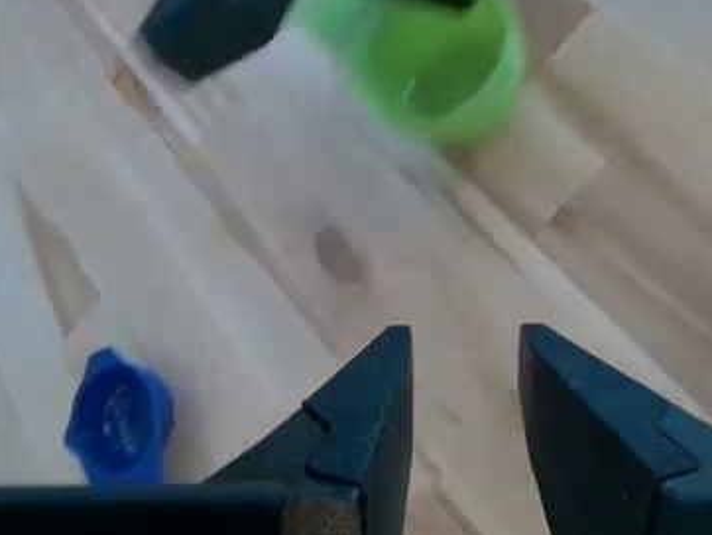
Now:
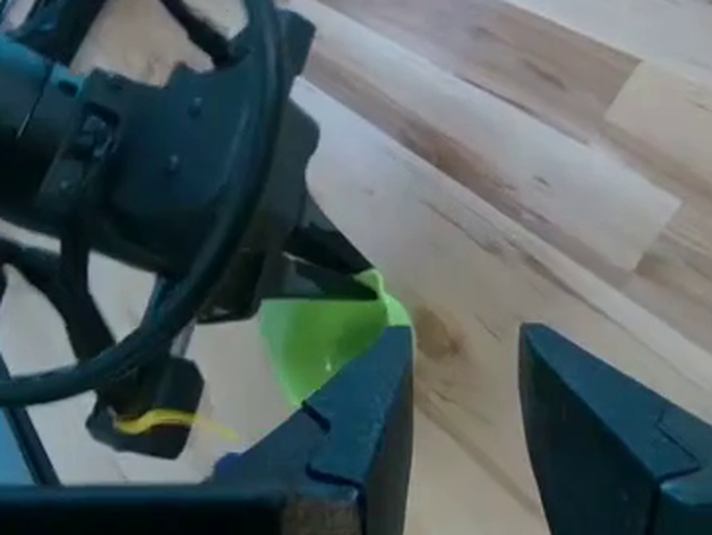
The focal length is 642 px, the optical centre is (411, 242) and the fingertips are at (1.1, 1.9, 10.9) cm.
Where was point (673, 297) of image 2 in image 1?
[580, 253]
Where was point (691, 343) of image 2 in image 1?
[588, 300]
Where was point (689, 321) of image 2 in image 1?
[590, 279]
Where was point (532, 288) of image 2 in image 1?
[445, 224]
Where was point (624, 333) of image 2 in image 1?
[527, 283]
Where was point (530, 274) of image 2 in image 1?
[444, 209]
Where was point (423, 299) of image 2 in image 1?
[334, 219]
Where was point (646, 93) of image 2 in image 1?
[593, 42]
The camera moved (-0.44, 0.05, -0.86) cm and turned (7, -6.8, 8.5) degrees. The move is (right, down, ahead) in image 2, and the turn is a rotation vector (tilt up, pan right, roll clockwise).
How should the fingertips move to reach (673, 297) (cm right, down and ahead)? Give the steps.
Same point in image 1: (580, 253)
Lens distortion: small
With the camera's turn undone = (580, 253) rotated by (-7, 6.8, -8.5) degrees = (672, 302)
Parallax in y = 302 - 297 = 5 px, too small to triangulate
Depth ~ 24.7 cm
Right of the camera = (x - centre x) * depth / focal length = (673 - 411) * 24.7 / 642 = 10.1 cm
Down from the camera = (y - centre y) * depth / focal length = (297 - 242) * 24.7 / 642 = 2.1 cm
Offset = (right, down, depth) - fingertips = (10.1, 2.1, 24.7) - (1.1, 1.9, 10.9) = (9.0, 0.2, 13.8) cm
Would the fingertips close on that exact spot? no
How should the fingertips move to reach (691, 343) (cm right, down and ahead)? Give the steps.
Same point in image 1: (588, 300)
Lens distortion: small
With the camera's turn undone = (588, 300) rotated by (-7, 6.8, -8.5) degrees = (690, 350)
Parallax in y = 350 - 343 = 7 px, too small to triangulate
Depth ~ 24.0 cm
Right of the camera = (x - centre x) * depth / focal length = (691 - 411) * 24.0 / 642 = 10.5 cm
Down from the camera = (y - centre y) * depth / focal length = (343 - 242) * 24.0 / 642 = 3.8 cm
Offset = (right, down, depth) - fingertips = (10.5, 3.8, 24.0) - (1.1, 1.9, 10.9) = (9.4, 1.9, 13.1) cm
Would the fingertips close on that exact spot? no
